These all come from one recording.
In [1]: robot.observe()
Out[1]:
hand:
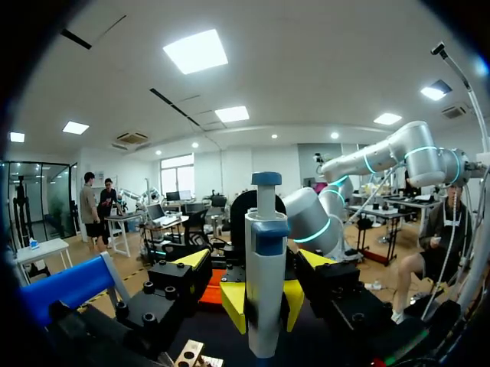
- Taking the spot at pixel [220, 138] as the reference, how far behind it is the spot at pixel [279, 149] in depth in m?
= 1.02
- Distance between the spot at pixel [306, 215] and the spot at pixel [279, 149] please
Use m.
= 5.24
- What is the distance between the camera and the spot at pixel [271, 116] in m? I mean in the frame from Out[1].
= 3.25
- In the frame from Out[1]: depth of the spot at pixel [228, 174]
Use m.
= 5.29
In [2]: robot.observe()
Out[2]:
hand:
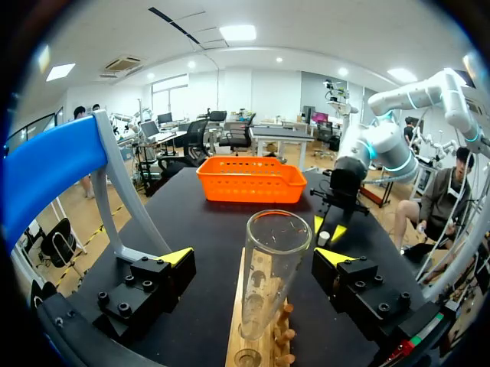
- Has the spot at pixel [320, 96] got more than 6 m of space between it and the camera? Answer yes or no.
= no
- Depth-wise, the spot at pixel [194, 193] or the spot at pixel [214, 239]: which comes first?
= spot at pixel [214, 239]
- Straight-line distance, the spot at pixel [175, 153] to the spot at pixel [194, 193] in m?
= 2.09
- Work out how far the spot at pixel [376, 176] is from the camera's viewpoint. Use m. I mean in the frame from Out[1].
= 4.64
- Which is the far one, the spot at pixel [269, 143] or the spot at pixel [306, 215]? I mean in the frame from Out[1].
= spot at pixel [269, 143]
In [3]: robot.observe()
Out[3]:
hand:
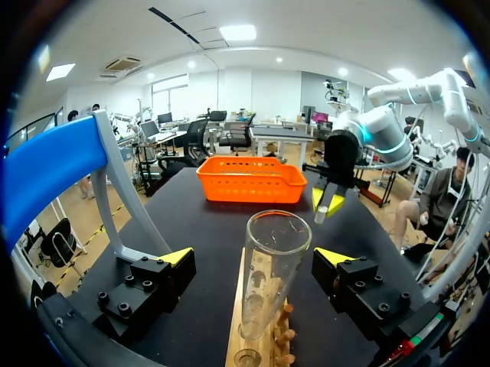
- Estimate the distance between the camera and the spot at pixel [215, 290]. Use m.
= 0.22
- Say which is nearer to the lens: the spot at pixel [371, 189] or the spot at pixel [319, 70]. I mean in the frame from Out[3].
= spot at pixel [371, 189]
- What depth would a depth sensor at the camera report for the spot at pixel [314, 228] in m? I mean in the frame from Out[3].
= 0.36
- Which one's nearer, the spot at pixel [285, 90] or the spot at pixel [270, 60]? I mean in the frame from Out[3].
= spot at pixel [270, 60]
